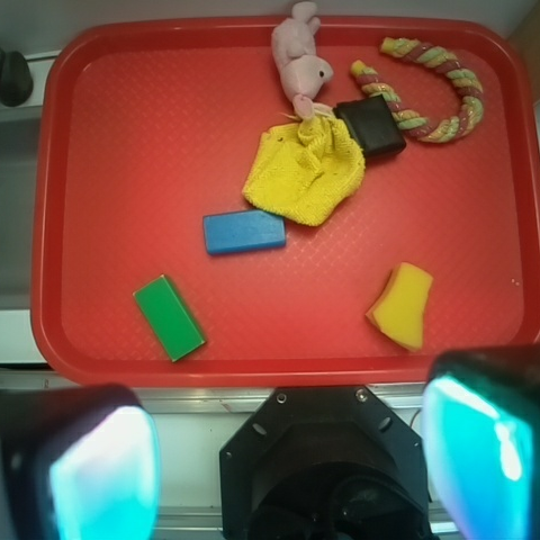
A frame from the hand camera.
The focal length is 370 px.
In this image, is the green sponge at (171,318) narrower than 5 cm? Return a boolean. True
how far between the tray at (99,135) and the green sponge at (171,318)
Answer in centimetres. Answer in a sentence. distance from the tray at (99,135) to the green sponge at (171,318) is roughly 16.6 cm
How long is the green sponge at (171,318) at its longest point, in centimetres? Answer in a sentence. The physical length of the green sponge at (171,318) comes to roughly 5.9 cm.
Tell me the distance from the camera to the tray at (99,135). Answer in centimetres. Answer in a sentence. Seen from the camera, the tray at (99,135) lies at a depth of 29.9 cm.
